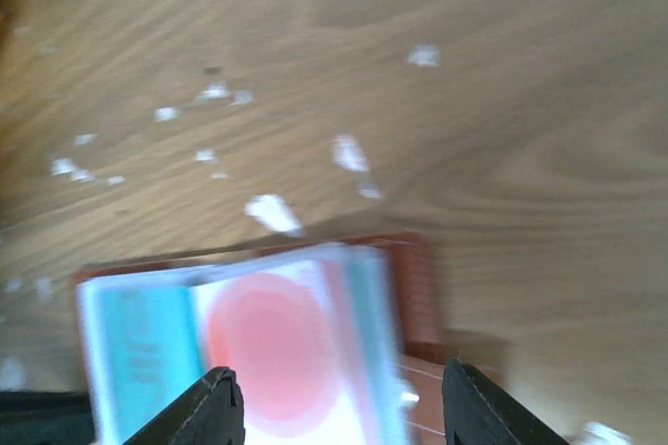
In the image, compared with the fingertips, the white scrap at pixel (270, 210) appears higher.
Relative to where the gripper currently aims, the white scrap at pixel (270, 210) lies 2.5 cm left and 0.9 cm up.
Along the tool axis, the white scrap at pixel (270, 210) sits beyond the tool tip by 7.6 cm.
